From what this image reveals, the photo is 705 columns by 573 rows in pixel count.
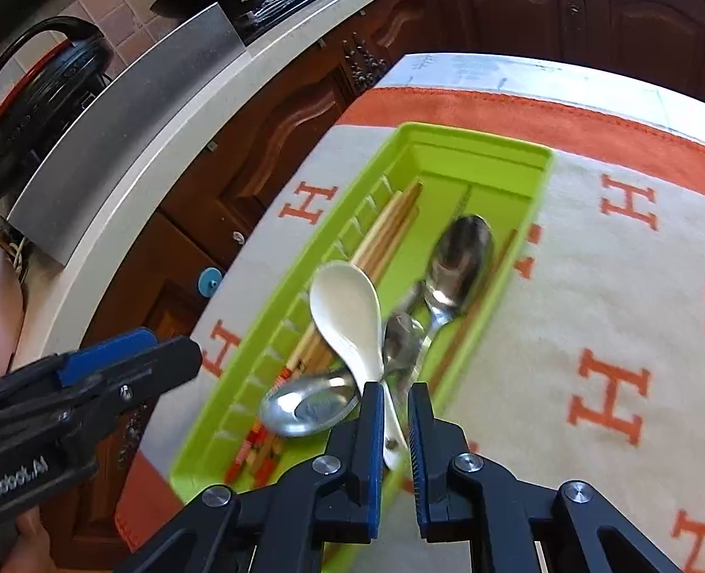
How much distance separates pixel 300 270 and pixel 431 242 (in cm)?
9.0

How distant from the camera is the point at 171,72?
12.59 inches

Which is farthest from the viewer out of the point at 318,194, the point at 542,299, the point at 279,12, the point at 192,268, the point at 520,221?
the point at 279,12

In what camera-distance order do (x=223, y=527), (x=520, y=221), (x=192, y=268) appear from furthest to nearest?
1. (x=192, y=268)
2. (x=520, y=221)
3. (x=223, y=527)

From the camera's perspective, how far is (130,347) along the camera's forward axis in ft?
0.511

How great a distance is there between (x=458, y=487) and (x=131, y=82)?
0.437m

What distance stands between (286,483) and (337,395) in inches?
4.94

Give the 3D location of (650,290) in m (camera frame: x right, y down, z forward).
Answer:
(0.184, -0.001, 0.165)

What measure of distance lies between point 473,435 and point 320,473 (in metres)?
0.128

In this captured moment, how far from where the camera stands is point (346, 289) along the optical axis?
211mm

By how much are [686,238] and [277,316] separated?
28.7 centimetres

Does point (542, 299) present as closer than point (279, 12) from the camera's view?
Yes

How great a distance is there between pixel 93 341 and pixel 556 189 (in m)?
0.446

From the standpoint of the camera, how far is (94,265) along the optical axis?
0.269 meters

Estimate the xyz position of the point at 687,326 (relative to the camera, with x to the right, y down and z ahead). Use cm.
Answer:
(20.2, 2.1, 14.3)

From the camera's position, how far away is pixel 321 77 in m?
0.470

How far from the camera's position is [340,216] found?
22.9cm

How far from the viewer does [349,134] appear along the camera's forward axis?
0.346 meters

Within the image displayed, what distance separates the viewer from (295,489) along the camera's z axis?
0.066 meters

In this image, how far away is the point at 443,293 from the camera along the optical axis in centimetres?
19.9

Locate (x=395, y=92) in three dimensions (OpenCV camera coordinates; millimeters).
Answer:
(43, -221, 360)

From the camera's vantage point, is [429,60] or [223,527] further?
[429,60]

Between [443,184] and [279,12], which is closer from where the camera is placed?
[443,184]
